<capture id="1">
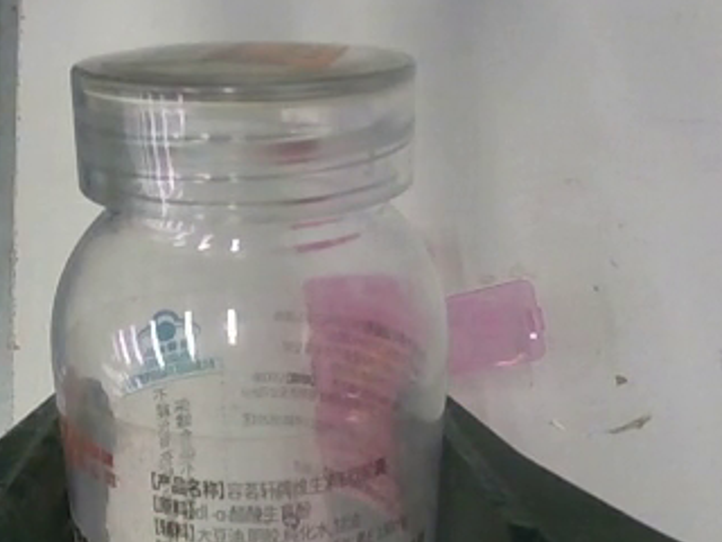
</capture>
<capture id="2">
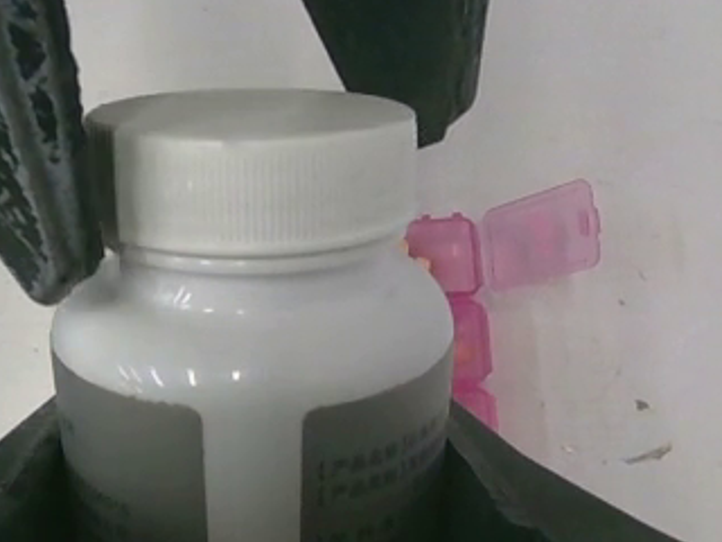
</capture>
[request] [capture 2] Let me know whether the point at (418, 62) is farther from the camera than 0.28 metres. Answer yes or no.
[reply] No.
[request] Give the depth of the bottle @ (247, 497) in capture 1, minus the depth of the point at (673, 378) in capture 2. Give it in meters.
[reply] -0.205 metres.
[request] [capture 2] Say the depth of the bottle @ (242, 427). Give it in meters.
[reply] 0.090 metres.
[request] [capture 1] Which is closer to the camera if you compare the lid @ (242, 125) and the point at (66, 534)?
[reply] The lid @ (242, 125).
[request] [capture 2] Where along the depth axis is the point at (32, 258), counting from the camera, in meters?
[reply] 0.089 metres.
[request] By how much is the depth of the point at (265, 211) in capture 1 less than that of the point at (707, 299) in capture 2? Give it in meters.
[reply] 0.217 metres.
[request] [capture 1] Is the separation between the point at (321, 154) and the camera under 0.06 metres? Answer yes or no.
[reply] No.
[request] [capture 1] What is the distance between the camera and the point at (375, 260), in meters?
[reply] 0.098 metres.
